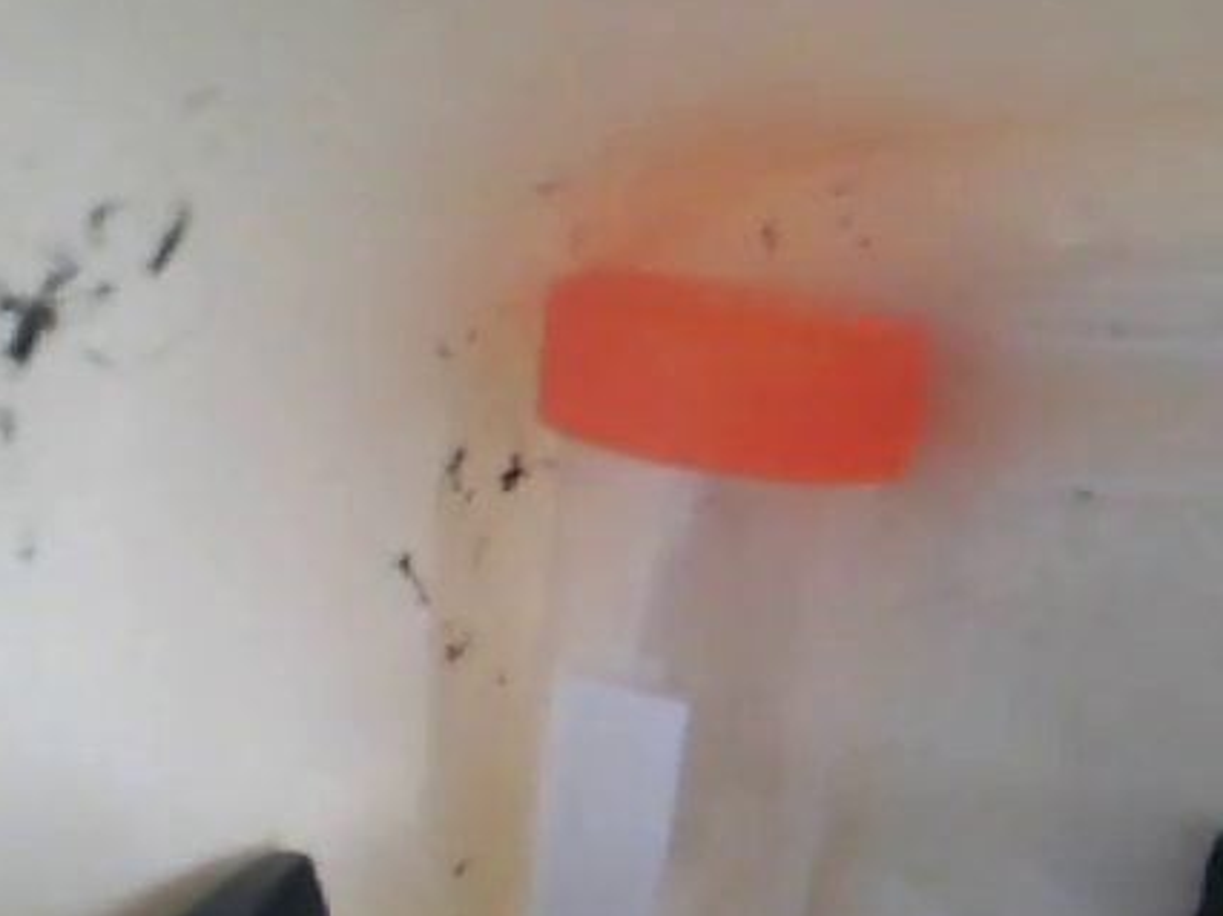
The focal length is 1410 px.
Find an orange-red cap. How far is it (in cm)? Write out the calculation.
Location: (713, 377)
Edge pixels: (543, 353), (921, 407)
Span in pixels = √((921 - 543)² + (407 - 353)²) = 382 px
Real span ≈ 3.4 cm
Distance from the camera = focal length · real span / span in pixels = 1410 · 3.4 / 382 = 12.5 cm
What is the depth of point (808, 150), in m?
0.123
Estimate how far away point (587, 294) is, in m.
0.123
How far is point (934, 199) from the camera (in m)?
0.127
